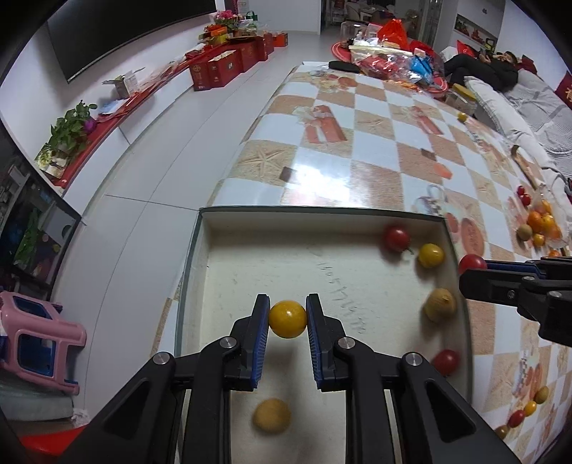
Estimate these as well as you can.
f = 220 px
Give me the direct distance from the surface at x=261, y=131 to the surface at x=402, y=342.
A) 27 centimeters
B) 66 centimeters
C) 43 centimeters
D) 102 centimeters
A
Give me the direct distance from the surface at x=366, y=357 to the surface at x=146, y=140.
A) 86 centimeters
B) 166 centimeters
B
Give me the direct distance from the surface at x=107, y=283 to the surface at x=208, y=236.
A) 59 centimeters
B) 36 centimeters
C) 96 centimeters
C
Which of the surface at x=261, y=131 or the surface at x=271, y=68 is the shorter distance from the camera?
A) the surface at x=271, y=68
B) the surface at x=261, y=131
B
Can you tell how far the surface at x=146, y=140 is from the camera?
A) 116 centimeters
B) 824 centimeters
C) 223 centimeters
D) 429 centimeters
A
